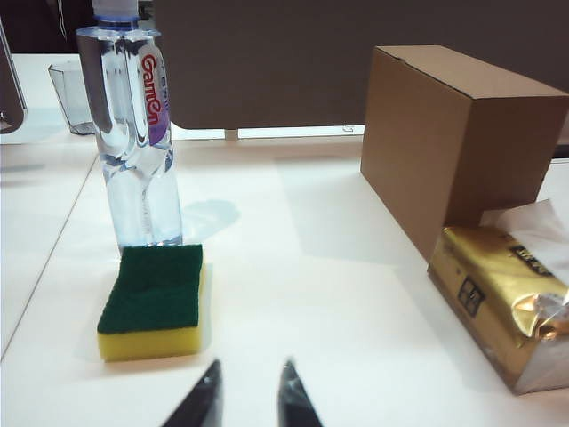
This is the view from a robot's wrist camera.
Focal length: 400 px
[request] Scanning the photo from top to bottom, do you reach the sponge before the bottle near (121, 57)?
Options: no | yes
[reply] no
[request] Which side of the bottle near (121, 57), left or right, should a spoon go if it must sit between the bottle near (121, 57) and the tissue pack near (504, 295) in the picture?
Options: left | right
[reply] right
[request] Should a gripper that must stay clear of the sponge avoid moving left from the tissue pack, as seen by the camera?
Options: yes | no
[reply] yes
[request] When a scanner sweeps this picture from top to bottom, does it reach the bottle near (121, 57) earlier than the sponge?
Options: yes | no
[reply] yes
